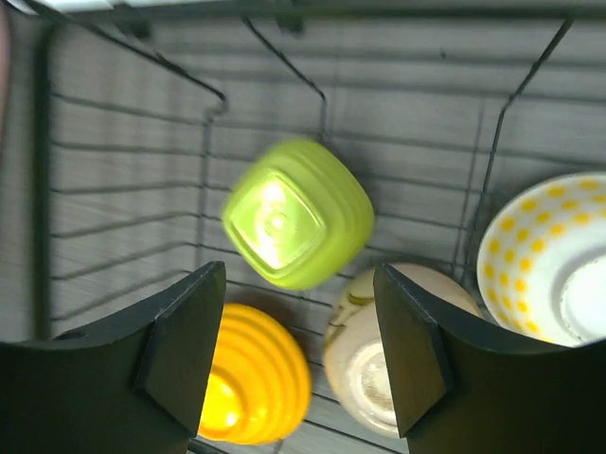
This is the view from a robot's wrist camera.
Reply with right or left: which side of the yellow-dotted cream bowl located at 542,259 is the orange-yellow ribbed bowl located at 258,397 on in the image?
Left
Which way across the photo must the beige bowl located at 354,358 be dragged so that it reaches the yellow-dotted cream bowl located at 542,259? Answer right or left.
Right
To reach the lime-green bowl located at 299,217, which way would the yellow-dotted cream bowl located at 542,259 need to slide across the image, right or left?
Left
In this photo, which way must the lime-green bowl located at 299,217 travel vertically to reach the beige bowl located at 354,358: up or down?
Down
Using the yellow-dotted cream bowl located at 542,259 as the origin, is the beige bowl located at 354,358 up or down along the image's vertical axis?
Down
